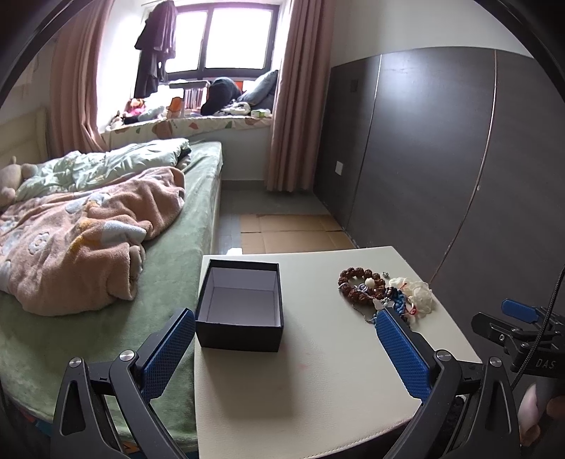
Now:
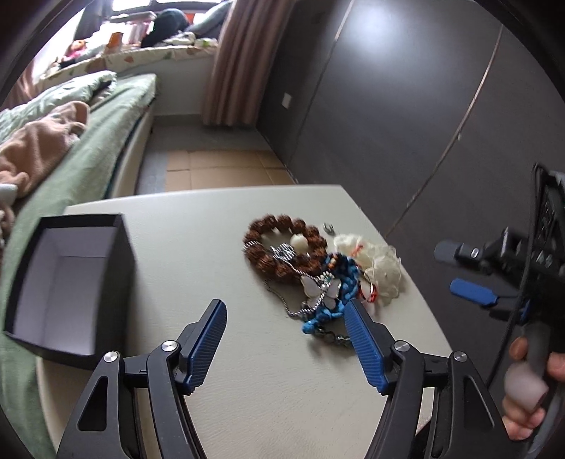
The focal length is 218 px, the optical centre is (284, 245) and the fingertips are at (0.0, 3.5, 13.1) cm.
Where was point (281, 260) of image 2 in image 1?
[361, 292]
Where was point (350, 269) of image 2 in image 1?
[399, 296]
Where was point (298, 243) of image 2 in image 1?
[369, 282]
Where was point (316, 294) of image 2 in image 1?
[381, 308]
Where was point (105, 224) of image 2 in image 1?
[268, 269]
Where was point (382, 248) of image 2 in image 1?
[418, 283]
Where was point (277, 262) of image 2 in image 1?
[359, 293]
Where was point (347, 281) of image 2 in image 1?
[398, 302]
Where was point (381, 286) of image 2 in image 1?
[418, 306]
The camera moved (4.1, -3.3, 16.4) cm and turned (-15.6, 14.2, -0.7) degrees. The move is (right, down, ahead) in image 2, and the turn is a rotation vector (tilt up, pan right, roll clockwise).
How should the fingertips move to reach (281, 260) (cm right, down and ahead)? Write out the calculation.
Same point in image 1: (361, 292)
Lens distortion: too large to triangulate
Estimated depth: about 20.6 cm
Right of the camera = (x - centre x) * depth / focal length = (281 - 284) * 20.6 / 218 = -0.3 cm
Down from the camera = (y - centre y) * depth / focal length = (260 - 245) * 20.6 / 218 = 1.4 cm
From the fingertips = (right, down, depth) - fingertips = (-0.3, 1.4, 20.6) - (0.0, 3.5, 13.1) = (-0.3, -2.1, 7.5) cm
Between the fingers? no
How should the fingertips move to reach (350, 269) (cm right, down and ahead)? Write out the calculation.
Same point in image 1: (399, 296)
Lens distortion: too large to triangulate
Estimated depth: about 21.4 cm
Right of the camera: about 6.7 cm
Down from the camera: about 2.5 cm
From the fingertips = (right, down, depth) - fingertips = (6.7, 2.5, 21.4) - (0.0, 3.5, 13.1) = (6.7, -1.0, 8.3) cm
Between the fingers? no
